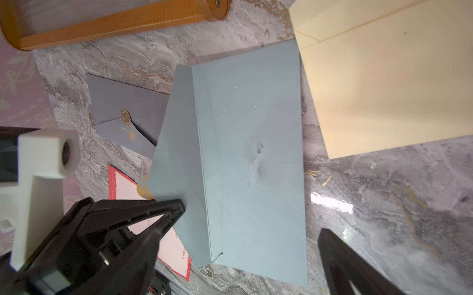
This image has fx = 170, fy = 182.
Is the grey envelope at (x=115, y=96) on the left or right of the gripper as seen in the photo? left
Quick one: gripper-relative move to the beige sheet at (x=386, y=54), all three components (inches)? right by 4.1 inches / up by 3.5 inches / forward by 2.8 inches
by how far is the grey envelope at (x=115, y=96) above or below the gripper axis in the wrist cam image
[inches] up by 1.2 inches
Tell me whether the jaws would still fall short of the grey envelope at (x=115, y=96) once pushed 10 inches along their axis. Write 1 for yes and 0 for no. 0
